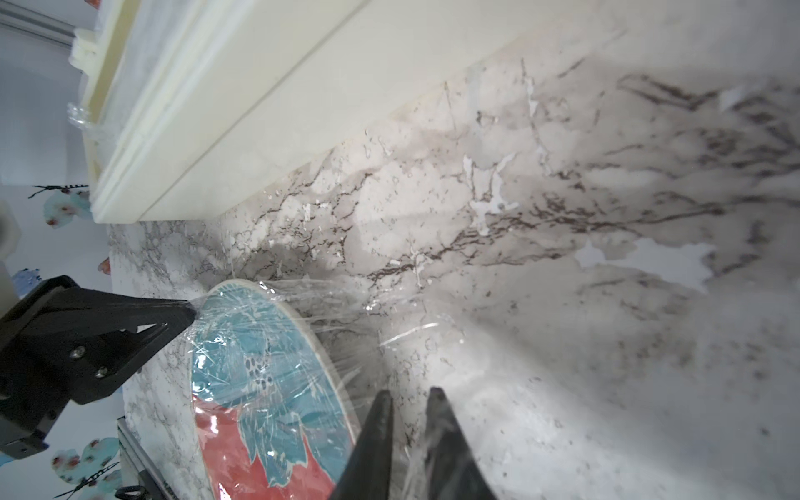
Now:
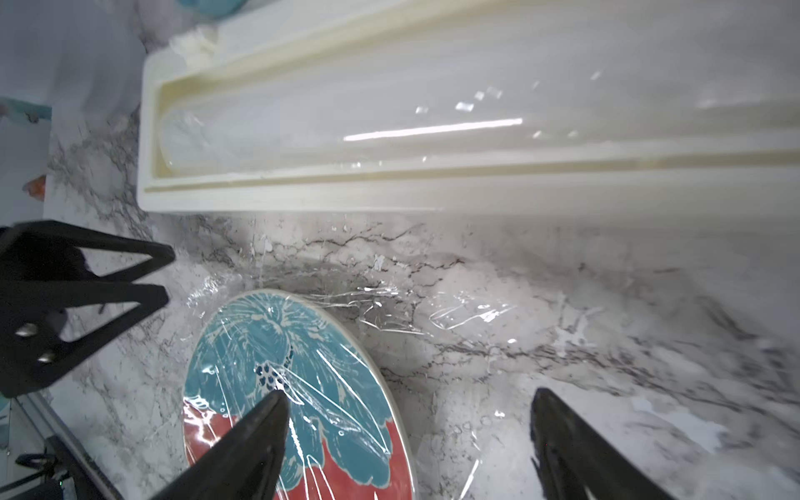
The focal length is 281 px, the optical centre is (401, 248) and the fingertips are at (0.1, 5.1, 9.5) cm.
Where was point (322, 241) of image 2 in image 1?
[264, 214]
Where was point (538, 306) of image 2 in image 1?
[448, 187]
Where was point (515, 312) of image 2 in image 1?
[428, 204]
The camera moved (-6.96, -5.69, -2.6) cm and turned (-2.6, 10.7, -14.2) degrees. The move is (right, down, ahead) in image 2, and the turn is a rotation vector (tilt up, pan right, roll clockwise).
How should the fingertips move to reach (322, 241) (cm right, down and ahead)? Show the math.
Same point in image 1: (264, 214)
Lens distortion: small
Without the rotation = (264, 214) rotated by (2.6, -10.7, 14.2) degrees = (207, 152)
Shift in x = 207 − 322 = -115 px
Pixels from centre = 207 − 401 = -194 px
Depth = (focal length × move right − pixels from centre × move ahead) ÷ shift = (281 × (-6.96) − (-194) × (-2.6)) ÷ (-115) = (-1955.76 − 504.4) ÷ (-115) = -2460.16 ÷ (-115) = 21.4 cm
Right of the camera = (x − centre x) × depth ÷ focal length = (322 − 401) × 21.4 ÷ 281 = -6.0 cm
Down from the camera = (y − centre y) × depth ÷ focal length = (241 − 248) × 21.4 ÷ 281 = -0.5 cm
From the fingertips = (right, down, depth) − fingertips = (-6.0, -0.5, 21.4) − (0.1, 5.1, 9.5) = (-6.1, -5.6, 11.9) cm
Would the fingertips close on that exact spot? no
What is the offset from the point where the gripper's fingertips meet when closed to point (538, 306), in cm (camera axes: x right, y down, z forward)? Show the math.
Same point in image 1: (448, 187)
Lens distortion: small
Without the rotation = (448, 187) rotated by (2.6, -10.7, 14.2) degrees = (411, 182)
Shift in x = 411 − 538 = -127 px
Pixels from centre = 411 − 401 = 10 px
Depth = (focal length × move right − pixels from centre × move ahead) ÷ shift = (281 × (-6.96) − 10 × (-2.6)) ÷ (-127) = (-1955.76 − (-26)) ÷ (-127) = -1929.76 ÷ (-127) = 15.2 cm
Right of the camera = (x − centre x) × depth ÷ focal length = (538 − 401) × 15.2 ÷ 281 = 7.4 cm
Down from the camera = (y − centre y) × depth ÷ focal length = (306 − 248) × 15.2 ÷ 281 = 3.1 cm
From the fingertips = (right, down, depth) − fingertips = (7.4, 3.1, 15.2) − (0.1, 5.1, 9.5) = (7.3, -2.0, 5.7) cm
Would the fingertips close on that exact spot? no
